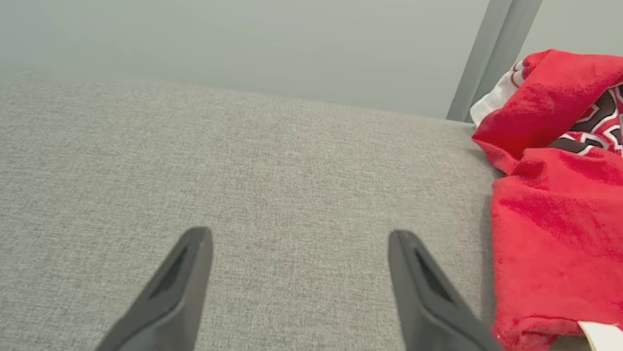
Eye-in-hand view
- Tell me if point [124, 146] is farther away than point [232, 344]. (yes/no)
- Yes.
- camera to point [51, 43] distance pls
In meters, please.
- 0.654 m.
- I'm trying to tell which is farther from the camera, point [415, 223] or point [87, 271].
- Point [415, 223].
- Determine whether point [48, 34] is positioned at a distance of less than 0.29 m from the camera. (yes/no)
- No.
